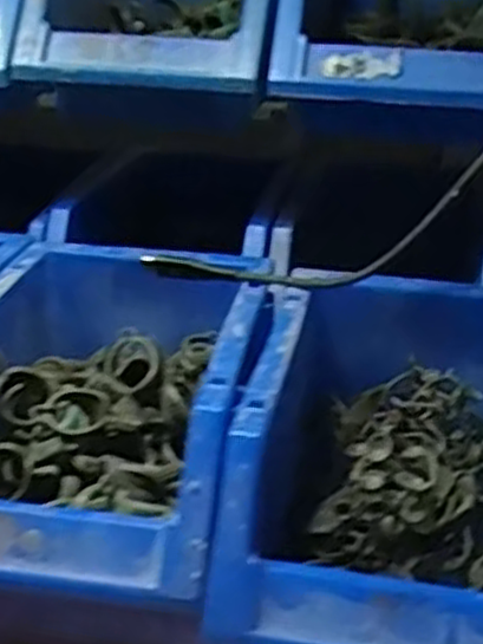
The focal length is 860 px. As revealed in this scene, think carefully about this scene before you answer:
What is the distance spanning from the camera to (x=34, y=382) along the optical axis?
355 mm

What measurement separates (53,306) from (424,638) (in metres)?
0.240

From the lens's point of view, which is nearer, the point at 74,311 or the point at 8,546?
the point at 8,546

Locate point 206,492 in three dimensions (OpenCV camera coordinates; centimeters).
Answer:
(-1.2, 5.5, 27.9)

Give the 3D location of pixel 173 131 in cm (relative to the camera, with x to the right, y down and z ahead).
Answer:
(-4.4, -12.2, 55.1)

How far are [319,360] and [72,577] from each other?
0.162m

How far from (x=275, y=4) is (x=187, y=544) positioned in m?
0.253

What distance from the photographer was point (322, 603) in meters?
0.261

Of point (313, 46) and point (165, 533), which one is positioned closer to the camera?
point (165, 533)

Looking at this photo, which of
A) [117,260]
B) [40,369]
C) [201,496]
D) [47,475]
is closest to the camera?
[201,496]

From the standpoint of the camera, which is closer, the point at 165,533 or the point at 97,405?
the point at 165,533

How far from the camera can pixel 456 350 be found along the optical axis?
38.7 cm

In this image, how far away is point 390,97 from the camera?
1.274 feet

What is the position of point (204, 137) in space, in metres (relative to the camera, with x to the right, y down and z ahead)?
(-0.024, -0.122, 0.567)

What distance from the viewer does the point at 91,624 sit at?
0.978ft

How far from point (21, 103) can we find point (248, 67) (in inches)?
6.49

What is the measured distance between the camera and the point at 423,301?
37.6cm

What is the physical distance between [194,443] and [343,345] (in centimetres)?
13.0

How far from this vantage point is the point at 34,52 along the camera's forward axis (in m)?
0.414

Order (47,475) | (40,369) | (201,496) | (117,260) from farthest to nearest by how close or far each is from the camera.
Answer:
(117,260)
(40,369)
(47,475)
(201,496)

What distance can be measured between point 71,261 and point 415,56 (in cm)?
18.5

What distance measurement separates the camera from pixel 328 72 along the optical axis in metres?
0.389

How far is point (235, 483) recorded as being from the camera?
26.9 cm
